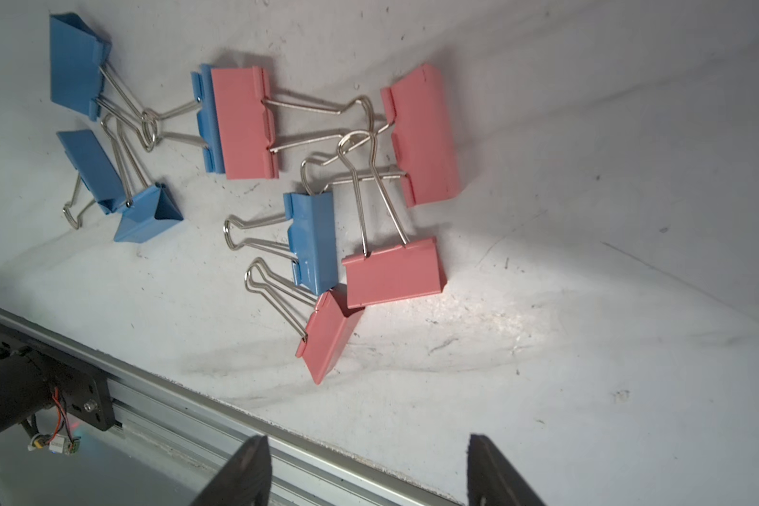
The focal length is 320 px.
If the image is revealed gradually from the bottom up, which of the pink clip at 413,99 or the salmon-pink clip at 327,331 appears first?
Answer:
The salmon-pink clip
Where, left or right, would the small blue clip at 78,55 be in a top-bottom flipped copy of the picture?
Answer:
Left
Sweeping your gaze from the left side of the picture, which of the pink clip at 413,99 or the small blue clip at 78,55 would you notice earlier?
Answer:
The small blue clip
